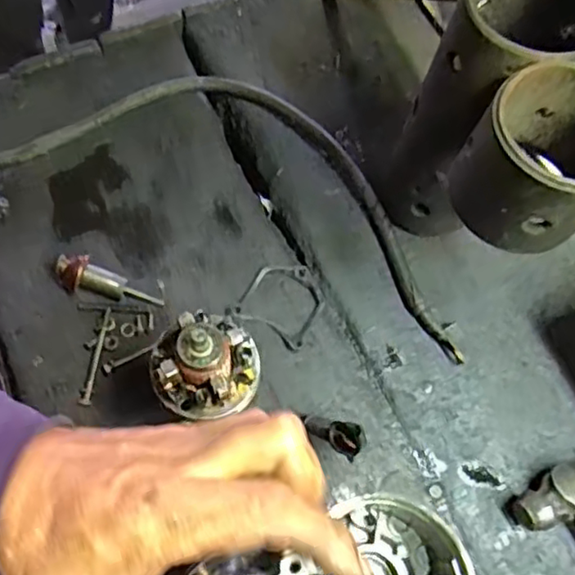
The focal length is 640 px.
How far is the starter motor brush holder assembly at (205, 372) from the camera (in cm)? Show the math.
Endpoints: (149, 365), (260, 365)
Real size: about 7.2 cm
Size in the image = 260 - 149 = 111 px
Distance from the camera = focal length * real size / size in the image = 640 * 7.2 / 111 = 41.5 cm
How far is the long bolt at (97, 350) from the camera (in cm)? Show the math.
Endpoints: (107, 307), (84, 405)
Real size: about 8.6 cm
Size in the image = sqrt((107 - 84)^2 + (405 - 307)^2) = 101 px
Distance from the camera = focal length * real size / size in the image = 640 * 8.6 / 101 = 54.5 cm
